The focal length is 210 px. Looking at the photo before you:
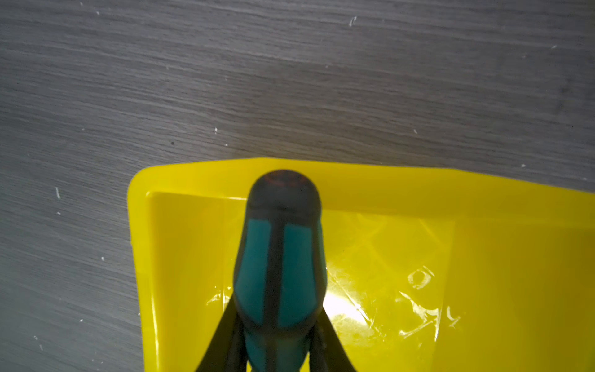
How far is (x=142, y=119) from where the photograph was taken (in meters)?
0.161

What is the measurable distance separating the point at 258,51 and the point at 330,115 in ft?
0.203

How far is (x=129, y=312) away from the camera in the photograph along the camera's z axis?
0.643 feet

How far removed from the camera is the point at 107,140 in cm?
17.0

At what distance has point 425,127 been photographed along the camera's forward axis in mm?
127

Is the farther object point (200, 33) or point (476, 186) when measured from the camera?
point (200, 33)

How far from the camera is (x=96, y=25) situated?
0.156 m

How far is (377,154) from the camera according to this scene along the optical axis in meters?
0.134

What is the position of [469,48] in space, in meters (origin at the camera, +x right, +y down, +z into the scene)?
(0.101, -0.072, 0.117)

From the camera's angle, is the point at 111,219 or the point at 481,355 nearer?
the point at 481,355

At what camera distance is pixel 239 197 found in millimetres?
80

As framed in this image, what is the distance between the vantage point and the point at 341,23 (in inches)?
4.98

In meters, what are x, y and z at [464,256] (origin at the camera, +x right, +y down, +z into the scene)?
(0.098, 0.037, 0.118)

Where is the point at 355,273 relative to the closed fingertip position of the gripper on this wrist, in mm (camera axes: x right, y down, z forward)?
(43, 4, 46)

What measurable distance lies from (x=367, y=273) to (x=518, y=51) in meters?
0.146

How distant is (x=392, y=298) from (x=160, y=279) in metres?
0.138

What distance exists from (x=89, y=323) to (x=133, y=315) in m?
0.058

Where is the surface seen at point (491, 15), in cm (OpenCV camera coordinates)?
(10.9, -8.7, 11.3)

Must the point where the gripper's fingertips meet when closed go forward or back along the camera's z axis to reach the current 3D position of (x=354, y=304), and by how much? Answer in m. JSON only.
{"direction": "forward", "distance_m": 0.050}

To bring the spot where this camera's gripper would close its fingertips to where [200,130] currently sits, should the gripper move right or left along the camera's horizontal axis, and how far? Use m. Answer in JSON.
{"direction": "left", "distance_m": 0.068}

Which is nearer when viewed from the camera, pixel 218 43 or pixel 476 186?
pixel 476 186

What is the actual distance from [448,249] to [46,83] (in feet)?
1.060

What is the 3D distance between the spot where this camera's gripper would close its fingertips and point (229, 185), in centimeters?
5.8

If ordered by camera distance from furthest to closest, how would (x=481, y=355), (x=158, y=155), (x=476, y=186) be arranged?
(x=158, y=155) → (x=481, y=355) → (x=476, y=186)

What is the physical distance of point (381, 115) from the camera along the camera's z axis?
130 mm

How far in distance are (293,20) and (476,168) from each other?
140 millimetres

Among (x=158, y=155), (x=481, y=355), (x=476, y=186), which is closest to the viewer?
(x=476, y=186)
